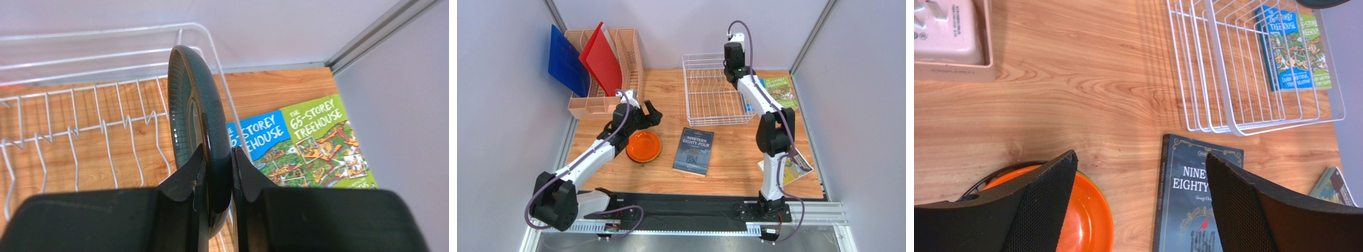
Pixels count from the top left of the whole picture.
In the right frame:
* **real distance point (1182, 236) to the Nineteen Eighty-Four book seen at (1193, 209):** 3.9 centimeters
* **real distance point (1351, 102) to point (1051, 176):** 83.8 centimeters
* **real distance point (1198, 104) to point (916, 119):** 36.2 centimeters
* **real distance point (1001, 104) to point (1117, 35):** 18.4 centimeters
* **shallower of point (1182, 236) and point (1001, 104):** point (1001, 104)
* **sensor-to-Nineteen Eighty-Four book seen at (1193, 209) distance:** 32.9 centimeters
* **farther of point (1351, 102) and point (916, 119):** point (1351, 102)
